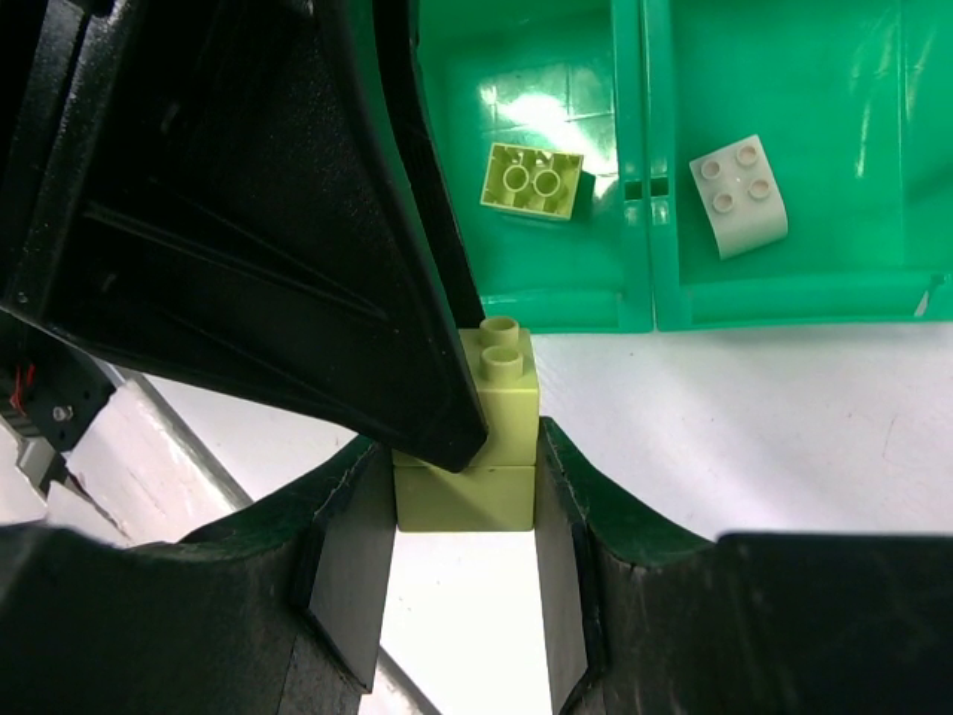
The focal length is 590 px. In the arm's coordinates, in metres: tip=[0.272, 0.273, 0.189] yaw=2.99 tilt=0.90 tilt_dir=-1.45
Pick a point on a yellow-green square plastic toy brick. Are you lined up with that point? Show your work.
Yellow-green square plastic toy brick: at (533, 182)
Spot straight below the gripper: (467, 426)
Error right in the picture ~ -0.021 m, after correcting for the viewing angle (in raw pixels, the point is right of the landing spot)
Error up in the picture ~ 0.101 m
Picture right, in the arm's axes = (cos(yaw), sin(yaw)) = (cos(2.99), sin(2.99)) = (-0.989, 0.151)
Picture up, in the arm's axes = (-sin(yaw), cos(yaw)) = (-0.151, -0.989)
Move = error right * picture right + error up * picture up = -0.021 * (-0.989, 0.151) + 0.101 * (-0.151, -0.989) = (0.006, -0.103) m
New position = tip + move = (0.272, 0.273) + (0.006, -0.103) = (0.278, 0.170) m
Distance to move = sqrt(0.006**2 + (-0.103)**2) = 0.103 m
Lined up (within 0.02 m)? 0.103 >= 0.02, so no
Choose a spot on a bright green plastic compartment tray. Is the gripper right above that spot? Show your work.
Bright green plastic compartment tray: at (633, 85)
Spot straight below the gripper: (467, 426)
Error right in the picture ~ 0.032 m
Error up in the picture ~ 0.120 m
Picture right, in the arm's axes = (cos(yaw), sin(yaw)) = (cos(2.99), sin(2.99)) = (-0.989, 0.151)
Picture up, in the arm's axes = (-sin(yaw), cos(yaw)) = (-0.151, -0.989)
Move = error right * picture right + error up * picture up = 0.032 * (-0.989, 0.151) + 0.120 * (-0.151, -0.989) = (-0.050, -0.114) m
New position = tip + move = (0.272, 0.273) + (-0.050, -0.114) = (0.222, 0.159) m
Distance to move = sqrt((-0.050)**2 + (-0.114)**2) = 0.124 m
Lined up (within 0.02 m)? 0.124 >= 0.02, so no
